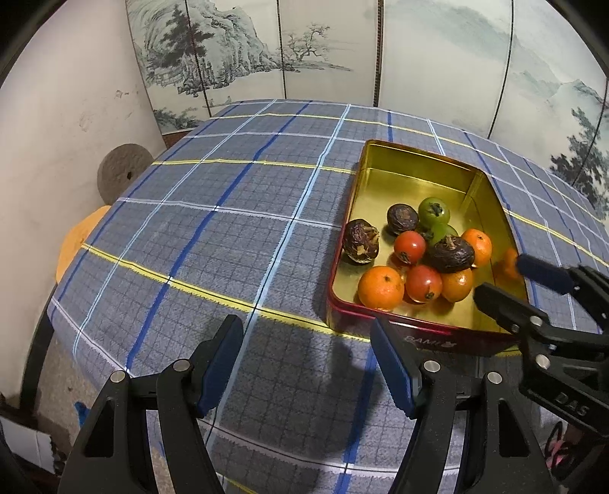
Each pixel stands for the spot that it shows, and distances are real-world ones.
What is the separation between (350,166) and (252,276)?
0.214 meters

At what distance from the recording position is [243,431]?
13.3cm

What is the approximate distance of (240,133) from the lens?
0.412m

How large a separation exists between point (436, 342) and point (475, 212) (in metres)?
0.211

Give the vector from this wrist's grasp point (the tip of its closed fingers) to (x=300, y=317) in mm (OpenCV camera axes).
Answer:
(-4, 15, 58)

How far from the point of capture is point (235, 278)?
0.698ft

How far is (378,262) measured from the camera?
0.216 meters

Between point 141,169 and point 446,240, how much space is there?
1696mm

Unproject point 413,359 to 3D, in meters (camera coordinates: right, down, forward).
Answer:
(0.042, 0.039, 0.077)

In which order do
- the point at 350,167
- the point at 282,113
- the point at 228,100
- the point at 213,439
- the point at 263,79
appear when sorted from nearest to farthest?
1. the point at 213,439
2. the point at 350,167
3. the point at 282,113
4. the point at 263,79
5. the point at 228,100

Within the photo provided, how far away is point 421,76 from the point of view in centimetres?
57.4

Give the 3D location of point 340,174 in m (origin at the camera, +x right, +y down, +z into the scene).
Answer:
(0.049, -0.113, 0.303)

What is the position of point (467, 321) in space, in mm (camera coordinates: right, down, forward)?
(150, 60, 172)

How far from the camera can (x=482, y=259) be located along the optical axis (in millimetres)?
186

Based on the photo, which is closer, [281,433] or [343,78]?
[281,433]

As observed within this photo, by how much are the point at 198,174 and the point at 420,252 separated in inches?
12.94

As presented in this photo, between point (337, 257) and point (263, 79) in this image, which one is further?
point (263, 79)

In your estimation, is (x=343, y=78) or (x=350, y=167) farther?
(x=343, y=78)

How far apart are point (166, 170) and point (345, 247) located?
0.361 m

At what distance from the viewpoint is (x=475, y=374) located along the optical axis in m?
0.143

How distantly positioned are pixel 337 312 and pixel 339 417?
0.265ft

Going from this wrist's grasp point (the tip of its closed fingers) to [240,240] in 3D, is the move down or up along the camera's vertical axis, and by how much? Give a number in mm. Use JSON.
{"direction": "up", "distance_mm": 52}

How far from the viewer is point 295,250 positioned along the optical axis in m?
0.229

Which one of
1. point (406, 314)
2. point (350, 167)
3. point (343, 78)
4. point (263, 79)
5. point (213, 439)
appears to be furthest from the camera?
point (263, 79)

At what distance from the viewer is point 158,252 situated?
236 millimetres

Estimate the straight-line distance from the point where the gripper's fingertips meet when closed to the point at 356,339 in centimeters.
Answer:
6.8

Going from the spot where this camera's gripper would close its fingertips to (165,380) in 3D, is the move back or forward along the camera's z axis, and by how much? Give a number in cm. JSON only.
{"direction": "back", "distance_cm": 7.0}
